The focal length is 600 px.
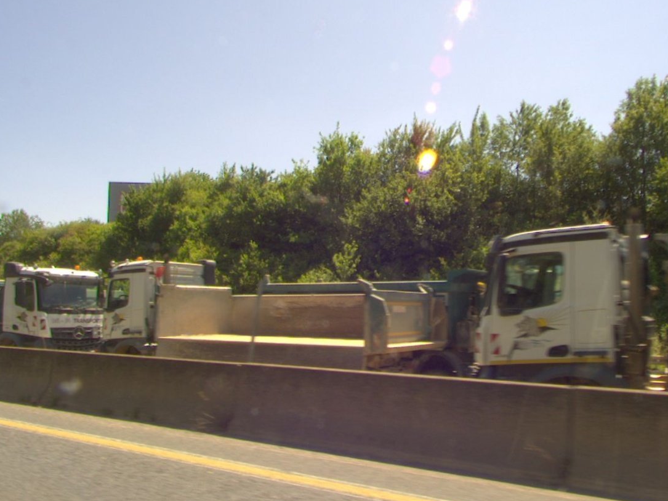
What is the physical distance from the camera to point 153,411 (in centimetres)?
805

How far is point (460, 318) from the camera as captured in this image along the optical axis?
13386 mm

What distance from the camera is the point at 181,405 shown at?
25.7ft

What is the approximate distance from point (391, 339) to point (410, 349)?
42 centimetres

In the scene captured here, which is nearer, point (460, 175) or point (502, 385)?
point (502, 385)

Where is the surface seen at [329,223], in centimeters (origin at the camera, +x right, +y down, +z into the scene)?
(-25, -171, 4064)

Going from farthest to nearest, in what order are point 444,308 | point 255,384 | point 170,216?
point 170,216
point 444,308
point 255,384

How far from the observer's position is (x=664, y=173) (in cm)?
2824

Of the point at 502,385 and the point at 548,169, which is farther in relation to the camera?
the point at 548,169

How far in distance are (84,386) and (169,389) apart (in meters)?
1.87

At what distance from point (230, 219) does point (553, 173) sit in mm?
23164

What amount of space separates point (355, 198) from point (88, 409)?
117 feet

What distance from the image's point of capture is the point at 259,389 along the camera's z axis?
7164 millimetres

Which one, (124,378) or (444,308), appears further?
(444,308)

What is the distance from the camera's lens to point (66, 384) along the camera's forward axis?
9.42m

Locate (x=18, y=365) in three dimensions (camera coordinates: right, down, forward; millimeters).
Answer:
(-5207, 1857, 10286)

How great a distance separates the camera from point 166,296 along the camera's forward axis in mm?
14607

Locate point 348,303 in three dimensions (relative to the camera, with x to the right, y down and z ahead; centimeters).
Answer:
(35, 120, 1426)

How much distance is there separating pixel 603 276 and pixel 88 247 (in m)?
62.8

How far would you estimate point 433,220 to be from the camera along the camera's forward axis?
35.6m

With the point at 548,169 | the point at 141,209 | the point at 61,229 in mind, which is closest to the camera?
the point at 548,169

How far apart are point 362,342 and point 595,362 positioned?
233 inches

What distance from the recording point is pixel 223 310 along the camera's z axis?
16.1 meters
